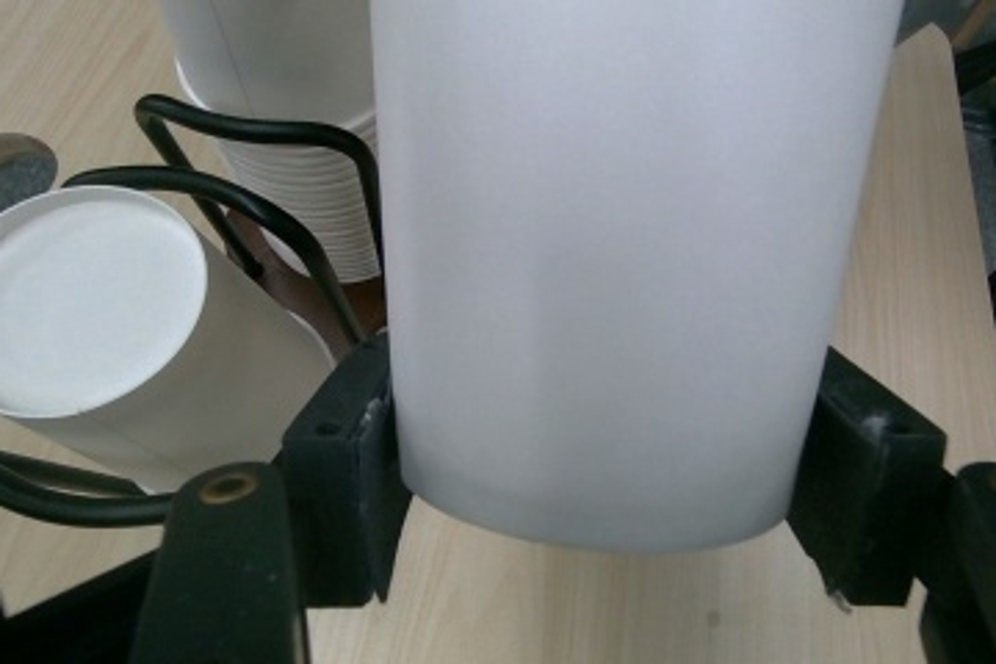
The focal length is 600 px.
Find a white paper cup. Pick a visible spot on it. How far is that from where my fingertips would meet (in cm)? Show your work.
Where the fingertips would meet: pixel (580, 372), depth ≈ 11.4 cm
White paper cup: pixel (120, 341), depth ≈ 12.7 cm
Ahead = object depth − fingertip depth = 12.7 − 11.4 = 1.3 cm
Right of the fingertips ≈ -9.7 cm
Down from the fingertips ≈ -0.6 cm
Straight-line distance = √(ahead² + right² + down²) = √(1.3² + (-9.7)² + (-0.6)²) = 9.8 cm
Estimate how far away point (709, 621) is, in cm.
25.1
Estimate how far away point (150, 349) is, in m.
0.13
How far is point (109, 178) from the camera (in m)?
0.15
